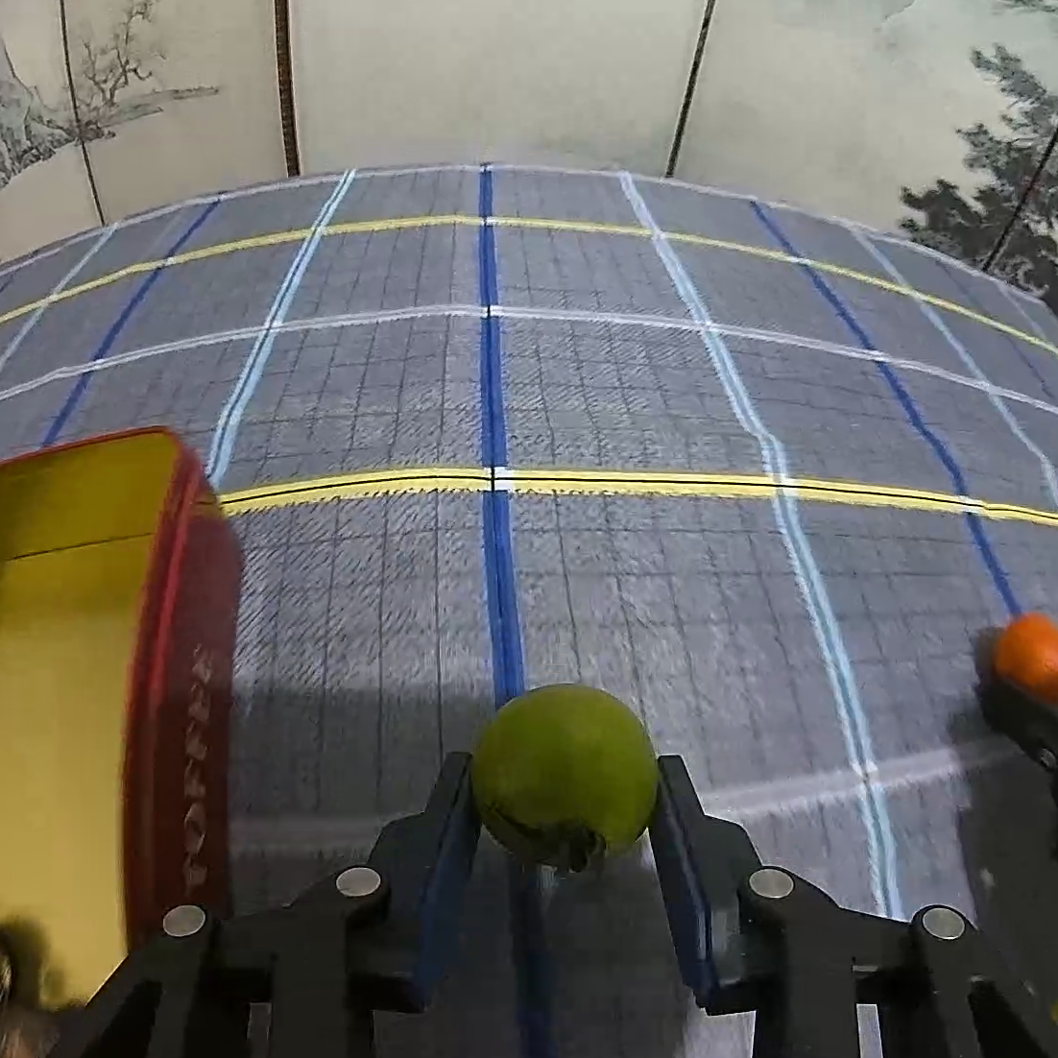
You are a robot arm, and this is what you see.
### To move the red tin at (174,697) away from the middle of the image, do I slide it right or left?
Left.

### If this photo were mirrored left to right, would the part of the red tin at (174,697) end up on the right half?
Yes.

